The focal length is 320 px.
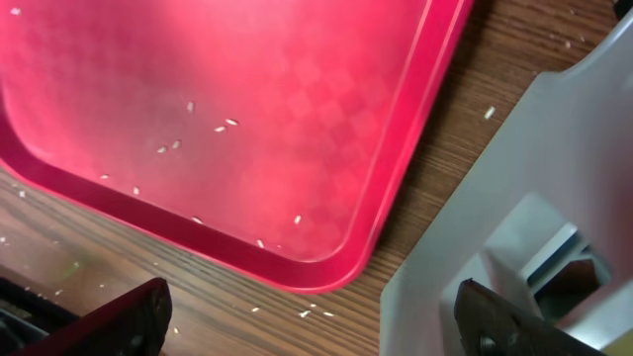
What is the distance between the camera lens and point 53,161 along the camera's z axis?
0.805 ft

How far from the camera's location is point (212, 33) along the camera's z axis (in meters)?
0.171

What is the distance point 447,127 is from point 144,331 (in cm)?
14.8

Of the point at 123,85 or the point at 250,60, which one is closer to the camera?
the point at 250,60

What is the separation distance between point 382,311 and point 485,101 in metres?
0.130

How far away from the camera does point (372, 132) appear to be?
6.56 inches

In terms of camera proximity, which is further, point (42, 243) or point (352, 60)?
point (42, 243)

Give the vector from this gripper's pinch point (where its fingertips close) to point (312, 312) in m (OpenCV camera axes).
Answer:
(-0.001, 0.064, 0.138)

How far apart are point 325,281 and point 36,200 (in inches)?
10.46

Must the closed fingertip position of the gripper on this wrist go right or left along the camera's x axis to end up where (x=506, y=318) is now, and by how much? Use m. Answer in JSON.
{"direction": "right", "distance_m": 0.044}

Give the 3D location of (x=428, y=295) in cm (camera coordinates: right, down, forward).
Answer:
(5.4, 5.5, 14.9)

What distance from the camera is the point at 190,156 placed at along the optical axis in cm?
20.6

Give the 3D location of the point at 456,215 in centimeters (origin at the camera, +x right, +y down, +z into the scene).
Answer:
(7.0, 1.9, 15.6)

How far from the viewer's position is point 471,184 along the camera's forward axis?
0.155 meters

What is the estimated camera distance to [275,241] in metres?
0.212

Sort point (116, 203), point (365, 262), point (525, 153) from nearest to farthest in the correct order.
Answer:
point (525, 153) < point (365, 262) < point (116, 203)

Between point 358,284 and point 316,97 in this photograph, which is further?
point 358,284

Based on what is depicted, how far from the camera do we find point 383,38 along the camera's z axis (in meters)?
0.149

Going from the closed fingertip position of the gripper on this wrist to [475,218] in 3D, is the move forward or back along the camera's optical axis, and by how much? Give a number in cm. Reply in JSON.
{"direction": "forward", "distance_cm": 4.6}

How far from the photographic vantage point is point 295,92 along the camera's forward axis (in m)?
0.170

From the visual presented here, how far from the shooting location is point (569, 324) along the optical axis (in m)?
0.080

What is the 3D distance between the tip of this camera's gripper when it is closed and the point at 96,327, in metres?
0.054

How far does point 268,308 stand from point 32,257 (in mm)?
253

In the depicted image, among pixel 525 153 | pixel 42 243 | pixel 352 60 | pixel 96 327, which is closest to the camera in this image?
pixel 96 327

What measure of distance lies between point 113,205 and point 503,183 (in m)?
0.245

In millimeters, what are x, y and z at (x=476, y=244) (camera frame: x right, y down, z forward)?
(67, 28, 131)

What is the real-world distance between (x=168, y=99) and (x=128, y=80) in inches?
1.19
